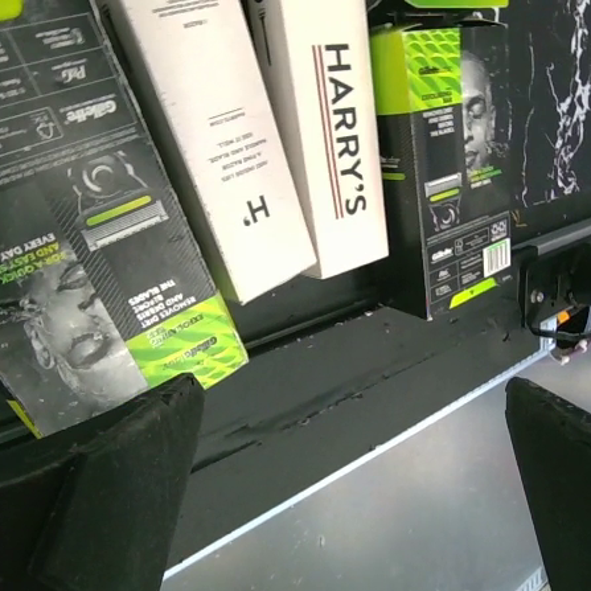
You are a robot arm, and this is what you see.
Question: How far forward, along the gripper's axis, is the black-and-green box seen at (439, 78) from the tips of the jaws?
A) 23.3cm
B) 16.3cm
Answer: A

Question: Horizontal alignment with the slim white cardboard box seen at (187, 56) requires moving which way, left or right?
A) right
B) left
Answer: B

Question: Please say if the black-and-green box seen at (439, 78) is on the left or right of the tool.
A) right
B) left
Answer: A

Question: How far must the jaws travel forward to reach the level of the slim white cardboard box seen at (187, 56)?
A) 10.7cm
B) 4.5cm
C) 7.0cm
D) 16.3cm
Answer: D

